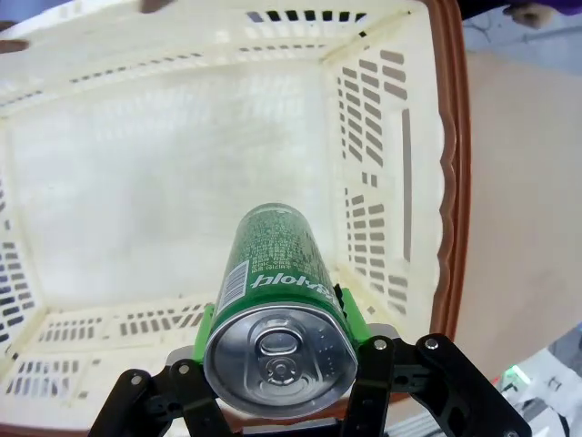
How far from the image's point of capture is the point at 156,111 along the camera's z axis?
0.295 m

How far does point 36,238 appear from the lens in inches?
11.57

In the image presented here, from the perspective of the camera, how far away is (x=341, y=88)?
290 millimetres

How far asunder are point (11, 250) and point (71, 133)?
0.145 metres

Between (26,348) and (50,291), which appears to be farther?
(50,291)

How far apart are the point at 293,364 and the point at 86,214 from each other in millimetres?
302

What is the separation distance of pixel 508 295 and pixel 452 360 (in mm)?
507

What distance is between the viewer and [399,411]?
19.26 inches

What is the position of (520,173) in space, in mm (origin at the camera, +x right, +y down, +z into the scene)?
(350, -80, 419)

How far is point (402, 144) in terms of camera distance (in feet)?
0.665

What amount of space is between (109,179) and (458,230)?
0.315 m

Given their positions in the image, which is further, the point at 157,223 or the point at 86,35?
the point at 157,223

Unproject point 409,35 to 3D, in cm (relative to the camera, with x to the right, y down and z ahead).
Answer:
(6.9, -11.2, 16.3)

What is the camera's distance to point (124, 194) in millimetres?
309

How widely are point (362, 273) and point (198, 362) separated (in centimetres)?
22.9

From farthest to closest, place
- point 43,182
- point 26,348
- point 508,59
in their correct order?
point 508,59, point 43,182, point 26,348

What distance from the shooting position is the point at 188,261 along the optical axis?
34.0 cm

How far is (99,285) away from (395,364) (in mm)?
340

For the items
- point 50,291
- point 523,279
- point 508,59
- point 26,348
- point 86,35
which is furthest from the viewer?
point 523,279

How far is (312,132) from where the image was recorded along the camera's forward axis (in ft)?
1.094

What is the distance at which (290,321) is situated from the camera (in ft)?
0.338

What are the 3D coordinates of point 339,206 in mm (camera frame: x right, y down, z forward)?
(50, -20, 349)

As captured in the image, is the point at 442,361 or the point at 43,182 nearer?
the point at 442,361
